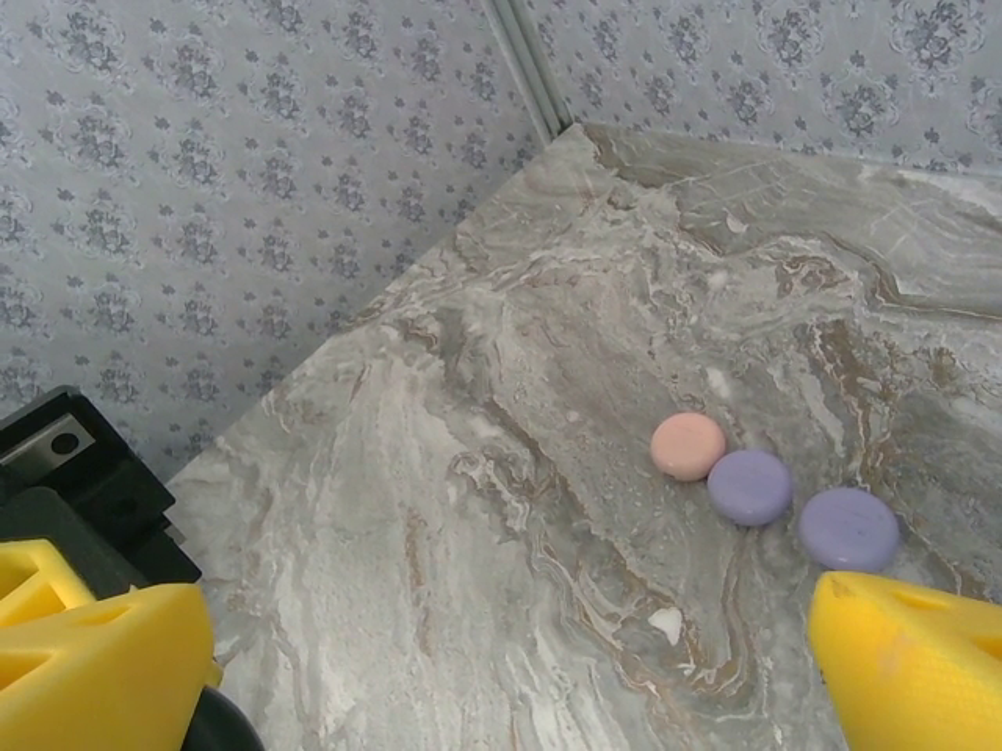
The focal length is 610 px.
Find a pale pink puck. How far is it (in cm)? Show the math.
Position in the image: (688, 445)
Edges: (664, 471), (709, 418)
Size in the image = sqrt((709 - 664)**2 + (471 - 418)**2) = 70 px
Real size ~ 4.8 cm
Distance from the camera = focal length * real size / size in the image = 610 * 4.8 / 70 = 41.8 cm
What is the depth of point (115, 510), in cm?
17.2
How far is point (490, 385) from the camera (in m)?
0.558
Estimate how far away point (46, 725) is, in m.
0.063
